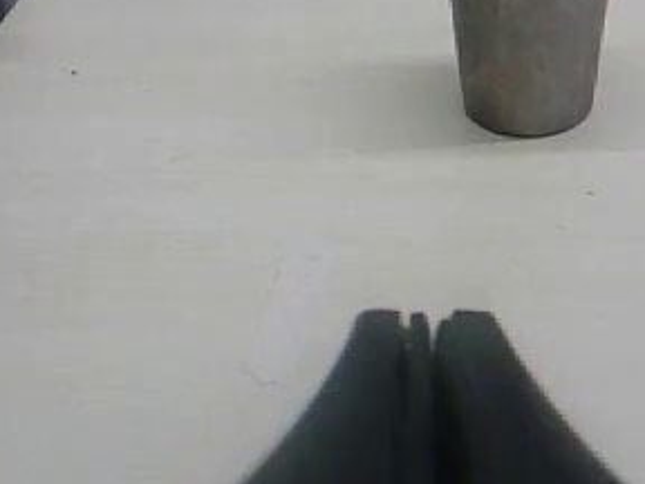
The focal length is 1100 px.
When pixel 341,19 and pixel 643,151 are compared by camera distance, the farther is pixel 341,19.
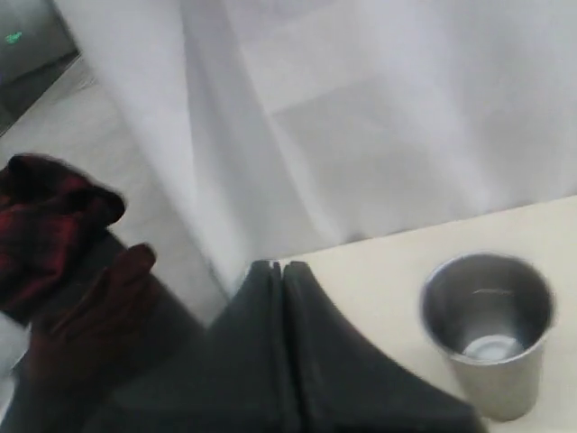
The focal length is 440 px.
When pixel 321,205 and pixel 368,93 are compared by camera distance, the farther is pixel 321,205.
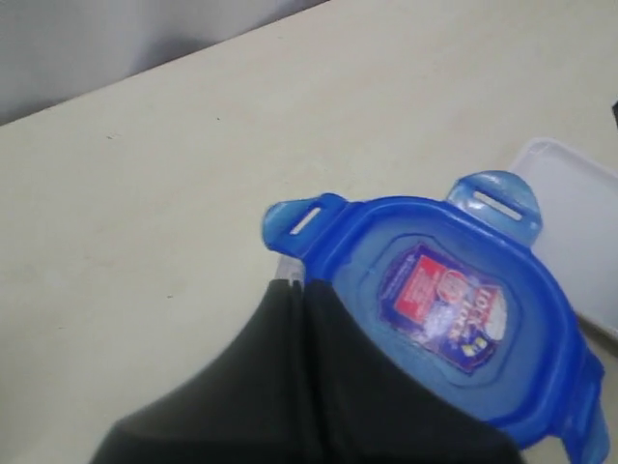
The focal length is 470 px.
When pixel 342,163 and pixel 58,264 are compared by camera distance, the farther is pixel 342,163.
